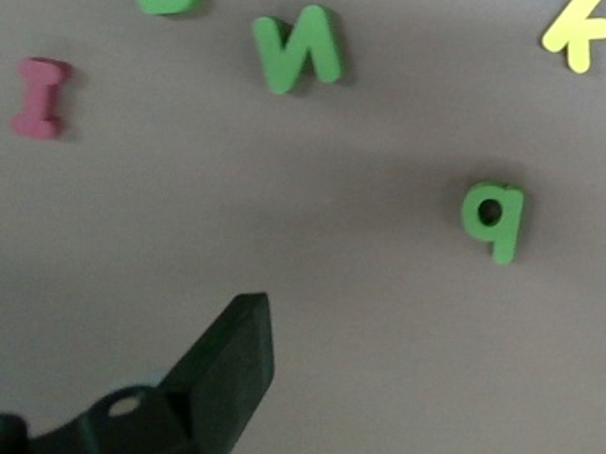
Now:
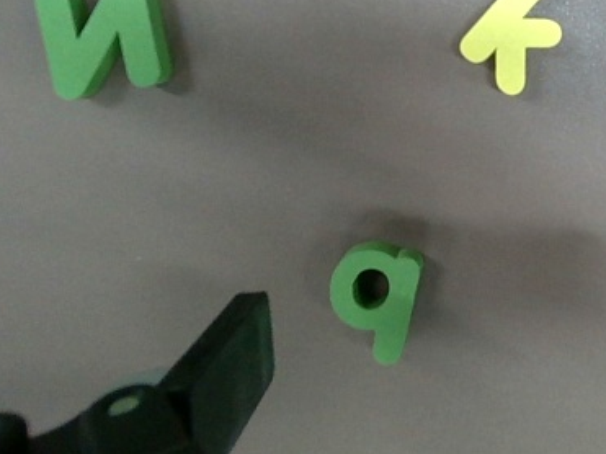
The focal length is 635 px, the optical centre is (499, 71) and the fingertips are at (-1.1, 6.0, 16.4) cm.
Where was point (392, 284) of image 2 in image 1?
[504, 208]
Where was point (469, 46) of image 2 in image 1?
[548, 40]
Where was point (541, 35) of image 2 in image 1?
[599, 30]
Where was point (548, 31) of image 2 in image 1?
[603, 27]
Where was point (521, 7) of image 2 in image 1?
[584, 11]
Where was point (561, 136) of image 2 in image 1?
out of view
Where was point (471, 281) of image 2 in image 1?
[559, 209]
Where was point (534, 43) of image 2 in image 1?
[594, 36]
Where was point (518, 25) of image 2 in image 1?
[582, 24]
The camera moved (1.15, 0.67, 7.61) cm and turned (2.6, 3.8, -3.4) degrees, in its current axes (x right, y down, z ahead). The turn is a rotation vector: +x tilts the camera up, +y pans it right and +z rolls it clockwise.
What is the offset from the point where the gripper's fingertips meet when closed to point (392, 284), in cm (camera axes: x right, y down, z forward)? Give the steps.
Same point in image 1: (504, 208)
Lens distortion: small
Corrected for the turn = (504, 208) rotated by (-2.6, -3.8, 3.4) degrees = (453, 238)
Disparity in x = 453 - 392 = 61 px
Pixels from centre = 453 - 499 = -46 px
Depth = (focal length * move right - pixels from centre * move ahead) / disparity = (635 * 1.15 - (-46) * 7.61) / 61 = (730.25 - (-350.06)) / 61 = 1080.31 / 61 = 17.7 cm
Right of the camera = (x - centre x) * depth / focal length = (392 - 499) * 17.7 / 635 = -3.0 cm
Down from the camera = (y - centre y) * depth / focal length = (284 - 71) * 17.7 / 635 = 5.9 cm
Offset = (right, down, depth) - fingertips = (-3.0, 5.9, 17.7) - (-1.1, 6.0, 16.4) = (-1.9, -0.1, 1.3) cm
Between the fingers? maybe
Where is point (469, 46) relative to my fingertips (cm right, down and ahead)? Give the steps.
Same point in image 1: (548, 40)
Lens distortion: small
Corrected for the turn = (548, 40) rotated by (-2.6, -3.8, 3.4) degrees = (507, 71)
Disparity in x = 507 - 469 = 38 px
Pixels from centre = 507 - 499 = 8 px
Depth = (focal length * move right - pixels from centre * move ahead) / disparity = (635 * 1.15 - 8 * 7.61) / 38 = (730.25 - 60.88) / 38 = 669.37 / 38 = 17.6 cm
Right of the camera = (x - centre x) * depth / focal length = (469 - 499) * 17.6 / 635 = -0.8 cm
Down from the camera = (y - centre y) * depth / focal length = (46 - 71) * 17.6 / 635 = -0.7 cm
Offset = (right, down, depth) - fingertips = (-0.8, -0.7, 17.6) - (-1.1, 6.0, 16.4) = (0.3, -6.7, 1.2) cm
Between the fingers? no
